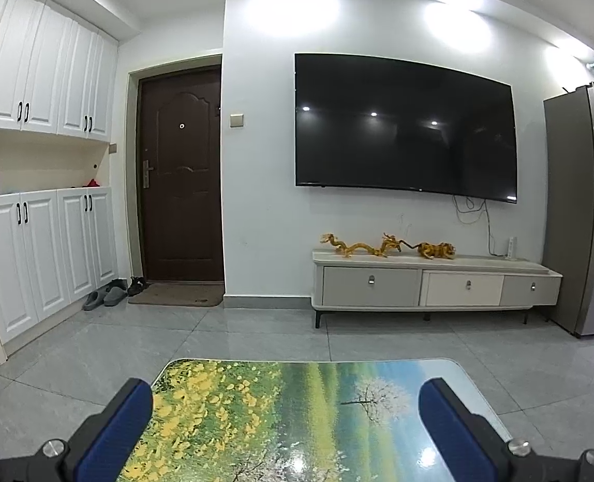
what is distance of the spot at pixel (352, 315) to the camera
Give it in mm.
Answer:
1995mm
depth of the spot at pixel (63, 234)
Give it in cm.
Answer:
183.2cm
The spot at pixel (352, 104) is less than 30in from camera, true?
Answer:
No
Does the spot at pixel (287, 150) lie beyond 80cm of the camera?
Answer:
Yes
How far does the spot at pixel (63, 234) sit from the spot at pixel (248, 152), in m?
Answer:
1.441m
